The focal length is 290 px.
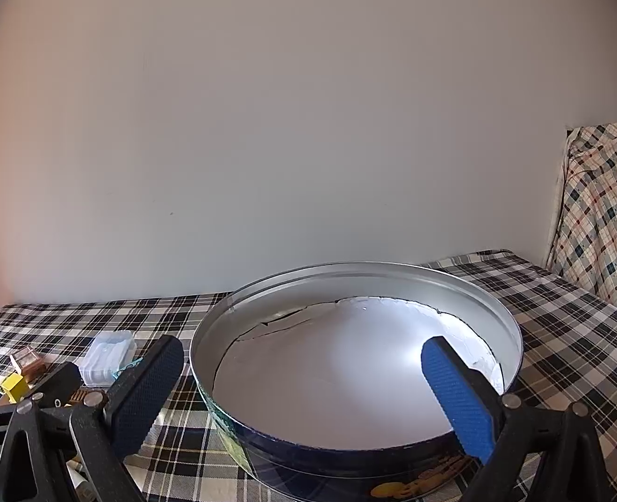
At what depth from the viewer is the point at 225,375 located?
0.239 metres

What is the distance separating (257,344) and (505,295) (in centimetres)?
34.3

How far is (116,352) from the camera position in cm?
24.9

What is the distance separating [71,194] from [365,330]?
0.510 metres

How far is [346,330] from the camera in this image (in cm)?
30.5

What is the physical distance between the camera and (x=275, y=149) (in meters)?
0.396

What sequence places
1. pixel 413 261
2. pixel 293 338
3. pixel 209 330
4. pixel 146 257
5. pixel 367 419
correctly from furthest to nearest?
pixel 413 261
pixel 146 257
pixel 293 338
pixel 209 330
pixel 367 419

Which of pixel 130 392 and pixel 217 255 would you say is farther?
pixel 217 255

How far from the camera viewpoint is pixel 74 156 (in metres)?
0.348

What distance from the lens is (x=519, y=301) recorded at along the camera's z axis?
321 mm

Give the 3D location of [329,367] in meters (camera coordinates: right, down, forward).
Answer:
(0.020, 0.108, 0.251)

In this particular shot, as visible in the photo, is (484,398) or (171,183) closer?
(484,398)

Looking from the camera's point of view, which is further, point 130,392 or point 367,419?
point 367,419

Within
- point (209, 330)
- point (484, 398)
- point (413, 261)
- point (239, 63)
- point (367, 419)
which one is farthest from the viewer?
point (413, 261)

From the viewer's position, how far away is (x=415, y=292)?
31.9cm

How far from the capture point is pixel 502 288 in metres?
0.363

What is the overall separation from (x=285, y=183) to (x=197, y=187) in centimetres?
13.2

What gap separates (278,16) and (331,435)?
1.693 ft

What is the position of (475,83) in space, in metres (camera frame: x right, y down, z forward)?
(0.307, -0.306, 0.394)

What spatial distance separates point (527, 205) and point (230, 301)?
0.609m

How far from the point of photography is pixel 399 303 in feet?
1.083

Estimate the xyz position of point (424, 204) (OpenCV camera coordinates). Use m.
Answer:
(0.195, -0.078, 0.451)

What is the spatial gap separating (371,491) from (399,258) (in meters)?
0.399
